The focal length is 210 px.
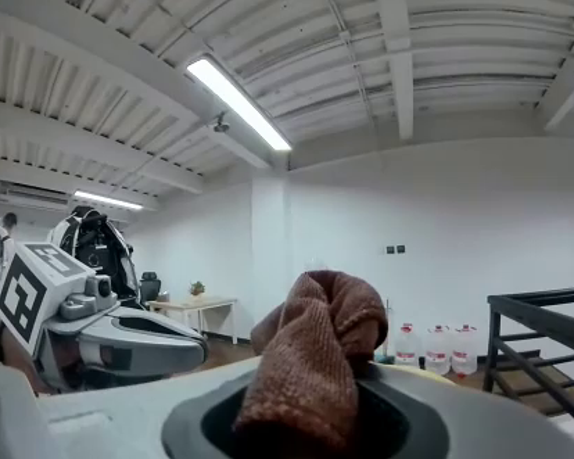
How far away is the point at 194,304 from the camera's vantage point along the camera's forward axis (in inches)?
96.39

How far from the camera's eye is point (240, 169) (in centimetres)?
322.5

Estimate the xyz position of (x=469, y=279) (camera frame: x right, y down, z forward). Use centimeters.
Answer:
(171.6, 43.1, 153.8)

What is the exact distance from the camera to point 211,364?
83.84 inches

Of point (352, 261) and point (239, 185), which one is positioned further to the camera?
point (239, 185)

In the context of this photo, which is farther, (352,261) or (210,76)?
(352,261)

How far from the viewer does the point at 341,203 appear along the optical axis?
2.305m

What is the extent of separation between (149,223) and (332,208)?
431.8cm

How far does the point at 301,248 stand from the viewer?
247.7cm

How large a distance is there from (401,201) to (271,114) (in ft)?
5.328

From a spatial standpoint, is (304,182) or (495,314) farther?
(304,182)

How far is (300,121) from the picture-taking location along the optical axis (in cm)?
223.3

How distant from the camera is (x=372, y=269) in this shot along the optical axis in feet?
6.805

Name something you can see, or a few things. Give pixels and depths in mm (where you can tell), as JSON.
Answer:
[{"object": "bare beamed ceiling", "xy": [442, 15]}, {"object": "strip light", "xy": [237, 104], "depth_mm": 1358}]

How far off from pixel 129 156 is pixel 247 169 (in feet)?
5.799

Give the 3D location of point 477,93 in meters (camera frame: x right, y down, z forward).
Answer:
(1.660, -1.300, 1.322)

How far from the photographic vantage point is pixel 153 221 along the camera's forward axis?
175.10 inches

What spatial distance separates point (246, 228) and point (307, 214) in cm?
99.8
